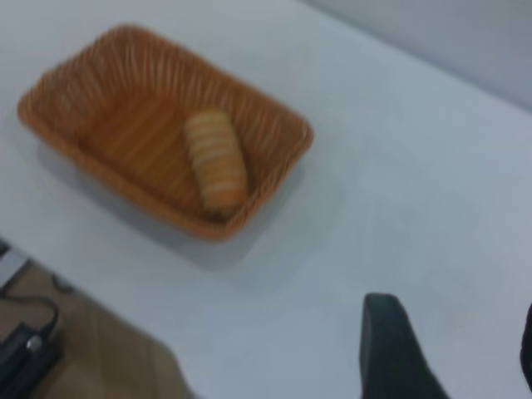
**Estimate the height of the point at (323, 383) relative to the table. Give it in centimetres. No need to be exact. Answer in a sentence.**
It's 0 cm up.

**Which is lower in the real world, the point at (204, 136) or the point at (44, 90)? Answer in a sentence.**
The point at (204, 136) is lower.

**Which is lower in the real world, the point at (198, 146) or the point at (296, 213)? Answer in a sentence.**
It's the point at (296, 213).

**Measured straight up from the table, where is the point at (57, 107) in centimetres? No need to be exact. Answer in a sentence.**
Its height is 6 cm.

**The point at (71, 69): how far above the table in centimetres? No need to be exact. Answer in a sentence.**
It's 8 cm up.

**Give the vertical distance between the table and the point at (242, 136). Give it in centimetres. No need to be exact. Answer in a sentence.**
It's 3 cm up.

